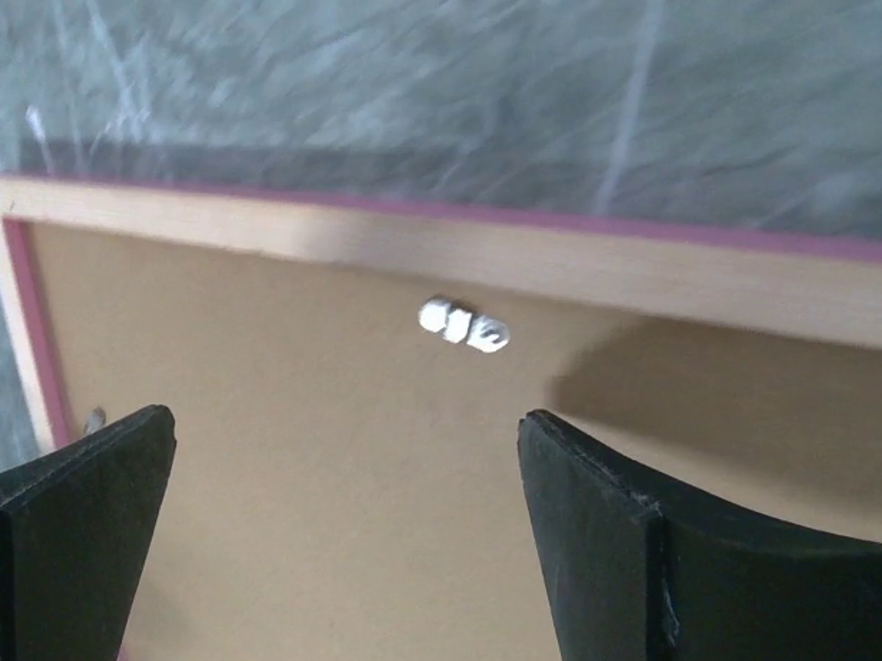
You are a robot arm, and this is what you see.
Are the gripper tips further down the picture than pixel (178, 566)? no
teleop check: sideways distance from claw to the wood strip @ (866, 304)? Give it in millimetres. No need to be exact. right 96
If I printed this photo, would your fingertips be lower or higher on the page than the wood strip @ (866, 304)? lower
